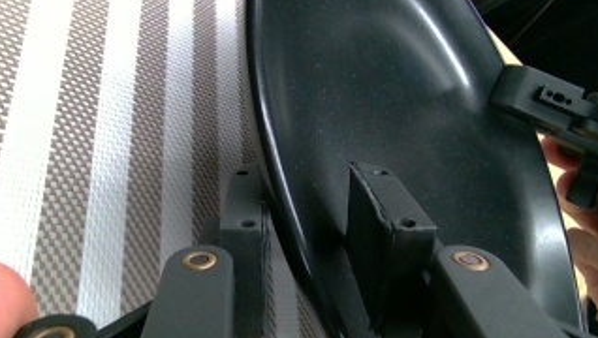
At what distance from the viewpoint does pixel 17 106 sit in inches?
4.08

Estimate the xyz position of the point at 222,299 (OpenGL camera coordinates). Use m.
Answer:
(-0.011, -0.020, -0.060)

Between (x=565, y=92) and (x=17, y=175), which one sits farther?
(x=565, y=92)

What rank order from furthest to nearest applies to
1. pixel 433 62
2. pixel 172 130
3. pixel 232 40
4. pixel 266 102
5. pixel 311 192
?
pixel 433 62 > pixel 232 40 > pixel 172 130 > pixel 311 192 > pixel 266 102

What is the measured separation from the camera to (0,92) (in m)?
0.102

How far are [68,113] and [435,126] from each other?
0.160 meters

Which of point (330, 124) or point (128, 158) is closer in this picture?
point (128, 158)

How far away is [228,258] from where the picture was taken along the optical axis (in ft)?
0.230

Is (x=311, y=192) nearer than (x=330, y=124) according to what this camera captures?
Yes

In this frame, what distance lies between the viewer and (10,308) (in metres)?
0.054

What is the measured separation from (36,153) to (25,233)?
0.072 feet

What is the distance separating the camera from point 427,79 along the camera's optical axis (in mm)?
209

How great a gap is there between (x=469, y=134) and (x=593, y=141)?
2.57 inches

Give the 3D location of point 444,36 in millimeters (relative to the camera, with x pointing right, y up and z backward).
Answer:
(75, 69, -218)

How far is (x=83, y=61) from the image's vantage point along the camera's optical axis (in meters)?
0.122

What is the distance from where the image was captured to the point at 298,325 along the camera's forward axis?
5.90 inches

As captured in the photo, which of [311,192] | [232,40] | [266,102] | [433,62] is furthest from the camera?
[433,62]

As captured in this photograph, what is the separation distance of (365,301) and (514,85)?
0.181 m

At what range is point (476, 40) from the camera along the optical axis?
0.222 metres

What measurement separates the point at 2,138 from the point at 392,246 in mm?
97

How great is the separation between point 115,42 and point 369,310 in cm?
11.5

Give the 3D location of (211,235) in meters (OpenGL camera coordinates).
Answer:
(-0.018, -0.014, -0.085)

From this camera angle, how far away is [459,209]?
0.634 ft
